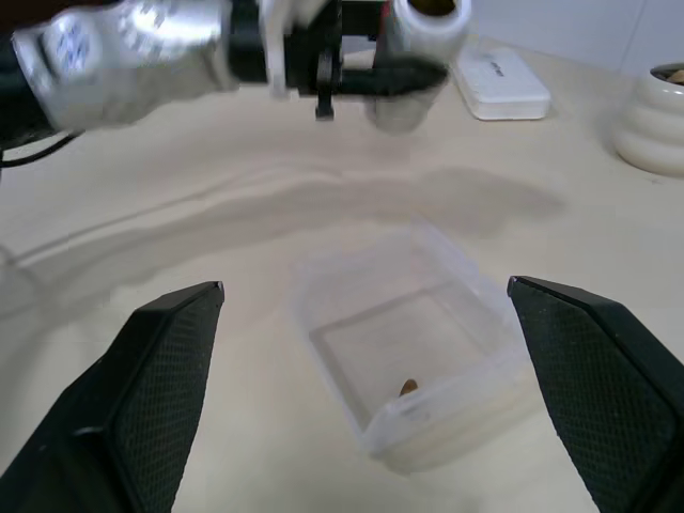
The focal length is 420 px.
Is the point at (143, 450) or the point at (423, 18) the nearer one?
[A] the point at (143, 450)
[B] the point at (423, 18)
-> [A]
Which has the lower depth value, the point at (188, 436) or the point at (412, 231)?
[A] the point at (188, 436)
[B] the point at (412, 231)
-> [A]
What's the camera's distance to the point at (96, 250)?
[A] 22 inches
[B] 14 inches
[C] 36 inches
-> [B]
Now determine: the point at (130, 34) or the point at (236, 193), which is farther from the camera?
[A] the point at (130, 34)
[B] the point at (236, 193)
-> [B]
